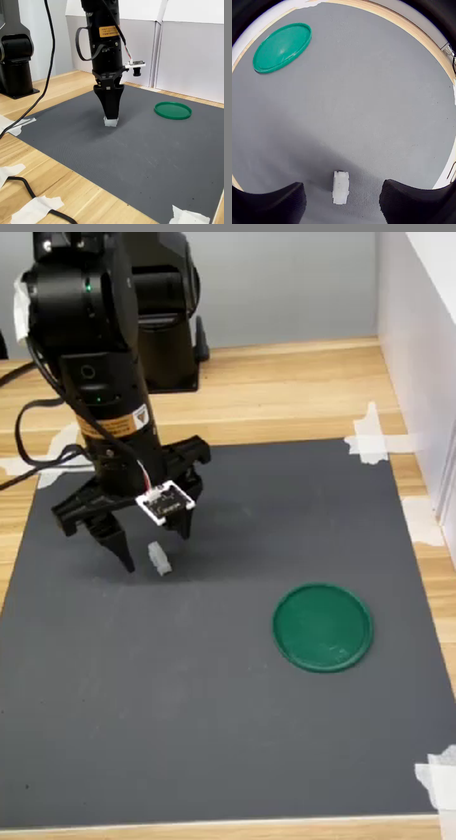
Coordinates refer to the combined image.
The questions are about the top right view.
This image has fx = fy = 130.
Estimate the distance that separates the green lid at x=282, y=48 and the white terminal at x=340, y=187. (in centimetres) 15.1 centimetres
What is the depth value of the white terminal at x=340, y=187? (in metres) 0.079 metres
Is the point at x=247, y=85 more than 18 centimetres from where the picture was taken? no
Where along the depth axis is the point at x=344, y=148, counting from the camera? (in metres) 0.105 metres
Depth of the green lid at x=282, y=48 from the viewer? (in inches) 4.6 inches
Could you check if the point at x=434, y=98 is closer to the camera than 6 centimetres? no
